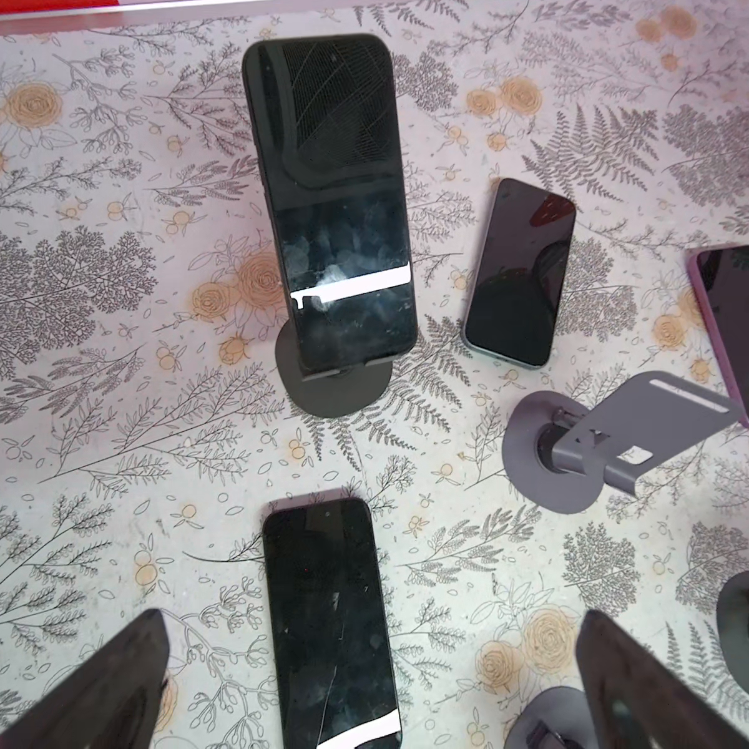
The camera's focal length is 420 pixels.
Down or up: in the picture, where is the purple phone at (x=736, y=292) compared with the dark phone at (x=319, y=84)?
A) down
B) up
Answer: A
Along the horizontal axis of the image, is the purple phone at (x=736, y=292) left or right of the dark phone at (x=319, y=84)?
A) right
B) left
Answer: A
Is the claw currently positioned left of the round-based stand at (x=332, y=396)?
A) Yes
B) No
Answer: B
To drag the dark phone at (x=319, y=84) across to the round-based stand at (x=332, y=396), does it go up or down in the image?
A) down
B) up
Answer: A
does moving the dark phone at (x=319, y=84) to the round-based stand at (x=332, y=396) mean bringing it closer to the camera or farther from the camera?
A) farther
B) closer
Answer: A
